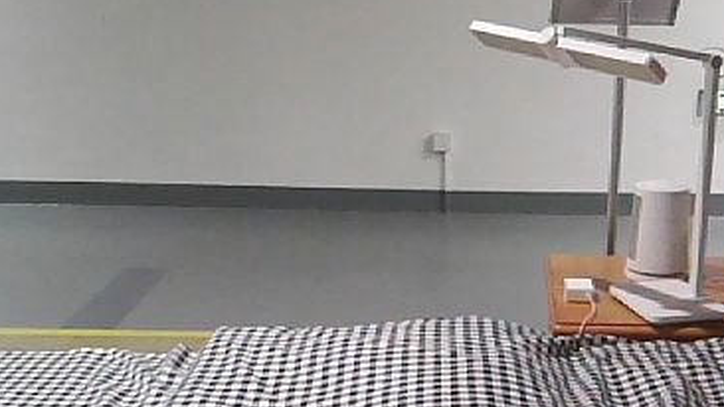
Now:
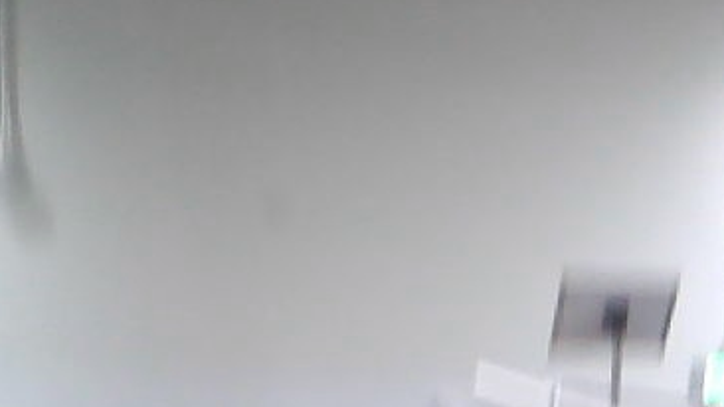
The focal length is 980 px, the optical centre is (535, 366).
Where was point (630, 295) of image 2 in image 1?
out of view
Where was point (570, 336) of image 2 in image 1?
[571, 16]
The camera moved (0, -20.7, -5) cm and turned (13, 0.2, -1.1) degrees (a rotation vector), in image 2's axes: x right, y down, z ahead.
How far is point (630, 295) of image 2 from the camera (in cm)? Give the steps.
Same point in image 1: out of view, so can't triangulate
Depth by eye ≈ 227.3 cm
